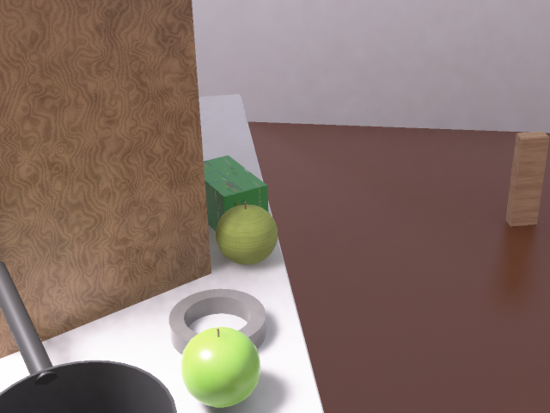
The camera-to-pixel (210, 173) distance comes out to 112.7 centimetres.
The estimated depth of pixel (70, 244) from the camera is 87.5 centimetres.
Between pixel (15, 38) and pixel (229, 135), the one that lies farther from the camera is pixel (229, 135).
